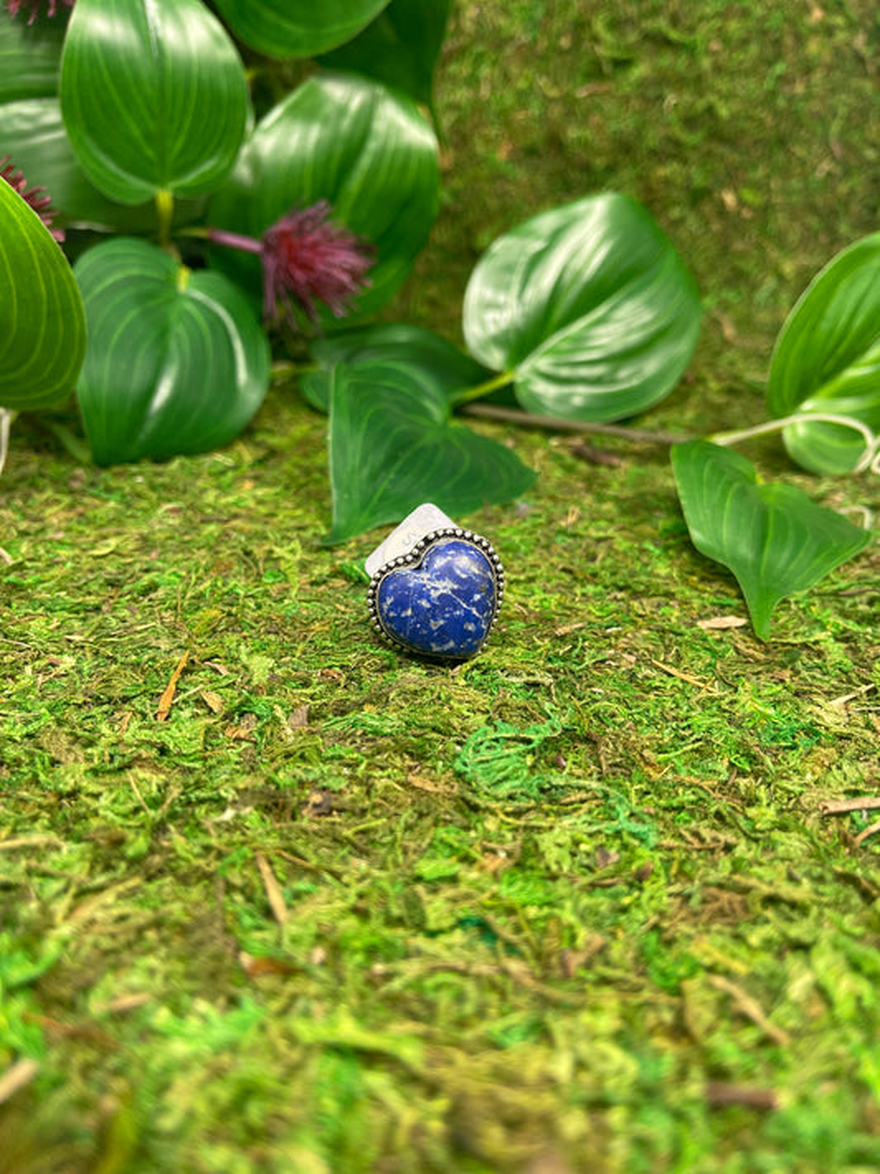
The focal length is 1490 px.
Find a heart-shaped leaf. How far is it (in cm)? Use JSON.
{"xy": [337, 170], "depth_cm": 30.8}
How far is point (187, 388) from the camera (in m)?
0.288
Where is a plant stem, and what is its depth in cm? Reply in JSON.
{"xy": [570, 425], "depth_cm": 32.1}
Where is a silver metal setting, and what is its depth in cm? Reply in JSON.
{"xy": [416, 560], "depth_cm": 23.2}
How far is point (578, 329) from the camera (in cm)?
31.2
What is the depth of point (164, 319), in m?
0.288
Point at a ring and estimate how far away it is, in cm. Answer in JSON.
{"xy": [435, 587], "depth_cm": 22.8}
